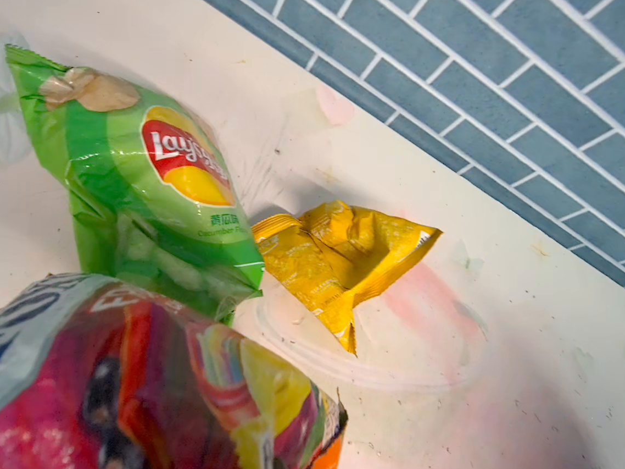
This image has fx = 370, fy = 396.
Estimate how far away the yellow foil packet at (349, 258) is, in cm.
29.1
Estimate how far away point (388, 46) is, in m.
0.398
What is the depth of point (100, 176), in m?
0.199
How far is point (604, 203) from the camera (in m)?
0.459
